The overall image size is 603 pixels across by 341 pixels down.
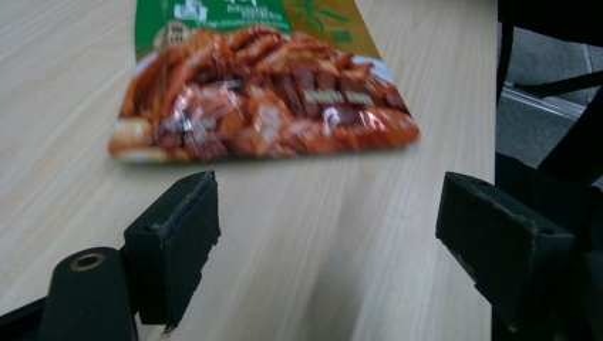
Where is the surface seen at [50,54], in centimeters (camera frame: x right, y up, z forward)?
(-15.3, 7.1, 18.7)

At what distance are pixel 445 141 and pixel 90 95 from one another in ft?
0.68

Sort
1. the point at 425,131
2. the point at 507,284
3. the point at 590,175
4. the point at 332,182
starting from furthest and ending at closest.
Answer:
the point at 590,175, the point at 425,131, the point at 332,182, the point at 507,284

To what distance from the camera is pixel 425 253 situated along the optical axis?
147 millimetres

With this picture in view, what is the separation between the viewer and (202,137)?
15.4 centimetres

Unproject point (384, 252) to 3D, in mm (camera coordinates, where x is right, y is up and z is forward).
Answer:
(39, -38, 145)

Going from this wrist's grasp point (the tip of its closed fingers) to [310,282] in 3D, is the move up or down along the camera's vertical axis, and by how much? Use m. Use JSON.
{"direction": "down", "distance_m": 0.041}

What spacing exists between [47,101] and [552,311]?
22.9cm

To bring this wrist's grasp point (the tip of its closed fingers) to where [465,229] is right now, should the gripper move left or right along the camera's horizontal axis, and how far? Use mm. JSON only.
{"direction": "right", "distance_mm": 36}

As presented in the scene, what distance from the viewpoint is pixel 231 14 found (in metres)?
0.21

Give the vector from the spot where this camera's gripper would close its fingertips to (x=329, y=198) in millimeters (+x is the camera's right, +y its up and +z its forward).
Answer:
(4, -6, 43)

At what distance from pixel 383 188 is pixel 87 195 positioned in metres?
0.14

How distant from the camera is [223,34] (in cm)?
19.4

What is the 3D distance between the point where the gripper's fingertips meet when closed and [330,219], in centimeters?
4.1

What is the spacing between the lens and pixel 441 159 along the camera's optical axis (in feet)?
0.58

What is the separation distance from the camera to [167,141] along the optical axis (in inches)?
5.93

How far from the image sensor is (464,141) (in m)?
0.19

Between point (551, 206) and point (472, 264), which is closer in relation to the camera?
point (472, 264)

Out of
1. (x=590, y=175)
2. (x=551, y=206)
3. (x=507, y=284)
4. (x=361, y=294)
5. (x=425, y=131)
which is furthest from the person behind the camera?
(x=590, y=175)

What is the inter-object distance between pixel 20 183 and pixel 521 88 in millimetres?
1513

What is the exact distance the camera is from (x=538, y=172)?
11.85 inches

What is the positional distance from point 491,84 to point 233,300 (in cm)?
22.0

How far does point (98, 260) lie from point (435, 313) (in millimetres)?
130

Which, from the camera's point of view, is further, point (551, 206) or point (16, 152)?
point (551, 206)

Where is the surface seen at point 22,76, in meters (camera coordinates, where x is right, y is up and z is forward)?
(-0.160, 0.054, 0.176)

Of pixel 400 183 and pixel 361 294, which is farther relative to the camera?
pixel 400 183

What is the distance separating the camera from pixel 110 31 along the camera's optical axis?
0.668 feet
